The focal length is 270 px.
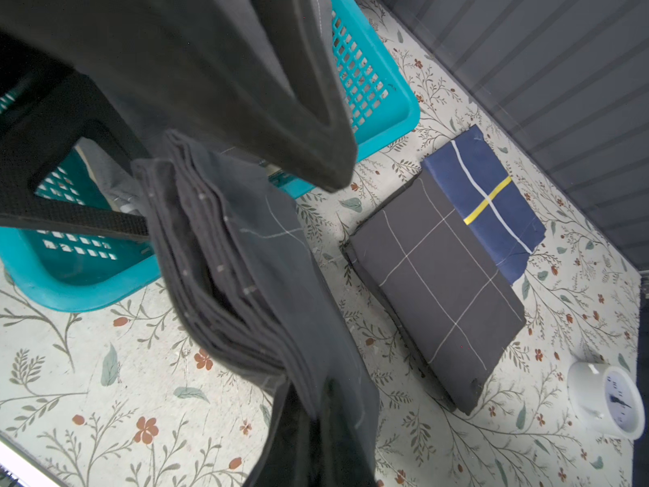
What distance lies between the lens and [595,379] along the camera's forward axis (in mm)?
391

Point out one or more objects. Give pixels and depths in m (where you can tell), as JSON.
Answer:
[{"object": "basket", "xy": [382, 110], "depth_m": 0.312}, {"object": "folded pillowcase", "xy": [243, 261]}]

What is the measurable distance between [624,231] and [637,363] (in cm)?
24.4

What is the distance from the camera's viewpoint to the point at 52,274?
14.8cm

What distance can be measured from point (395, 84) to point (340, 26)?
92 mm

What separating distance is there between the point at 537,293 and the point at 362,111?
385 millimetres

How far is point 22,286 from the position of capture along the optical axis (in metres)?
0.140

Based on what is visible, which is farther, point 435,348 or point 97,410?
point 435,348

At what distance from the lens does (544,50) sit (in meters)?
0.451

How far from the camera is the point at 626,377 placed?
404 millimetres

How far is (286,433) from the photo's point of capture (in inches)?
2.71

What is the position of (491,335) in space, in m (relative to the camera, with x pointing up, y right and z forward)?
(-0.109, 0.213, 0.356)

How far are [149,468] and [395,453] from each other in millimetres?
228

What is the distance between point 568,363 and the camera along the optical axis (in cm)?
42.7

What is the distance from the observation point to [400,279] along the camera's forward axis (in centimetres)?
32.7

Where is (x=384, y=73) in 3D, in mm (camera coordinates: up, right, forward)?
(173, 65, 297)

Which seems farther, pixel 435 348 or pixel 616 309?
pixel 616 309

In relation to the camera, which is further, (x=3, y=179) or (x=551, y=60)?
(x=551, y=60)
